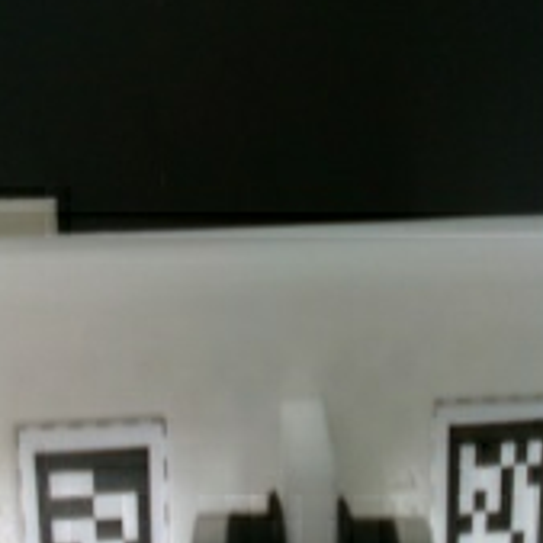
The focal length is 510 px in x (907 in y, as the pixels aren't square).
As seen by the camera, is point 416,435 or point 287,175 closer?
point 416,435

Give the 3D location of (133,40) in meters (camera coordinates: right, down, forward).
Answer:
(-0.040, -0.038, 0.149)

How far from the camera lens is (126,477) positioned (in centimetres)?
8.5

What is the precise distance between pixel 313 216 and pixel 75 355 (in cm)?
8.8

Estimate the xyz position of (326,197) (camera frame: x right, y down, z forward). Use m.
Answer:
(0.017, -0.013, 0.155)

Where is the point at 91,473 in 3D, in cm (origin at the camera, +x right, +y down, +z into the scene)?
(-3.0, 1.9, 8.5)

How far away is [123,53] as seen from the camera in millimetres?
149

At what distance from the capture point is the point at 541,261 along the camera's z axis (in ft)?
0.278

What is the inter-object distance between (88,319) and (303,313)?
0.035 metres

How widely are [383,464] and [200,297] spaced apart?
1.38 inches

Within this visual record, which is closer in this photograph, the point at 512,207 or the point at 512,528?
the point at 512,528

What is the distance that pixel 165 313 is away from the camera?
0.083 m

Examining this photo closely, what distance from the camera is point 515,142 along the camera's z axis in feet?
0.522

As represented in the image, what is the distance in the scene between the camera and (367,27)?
15.4 centimetres

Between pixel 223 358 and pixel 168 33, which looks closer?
pixel 223 358

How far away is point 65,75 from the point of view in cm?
14.8

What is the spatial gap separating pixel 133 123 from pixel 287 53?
0.047m

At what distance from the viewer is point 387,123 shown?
15.6 cm

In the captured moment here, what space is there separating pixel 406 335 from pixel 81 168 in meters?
0.104

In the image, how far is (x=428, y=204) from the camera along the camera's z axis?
15.8cm
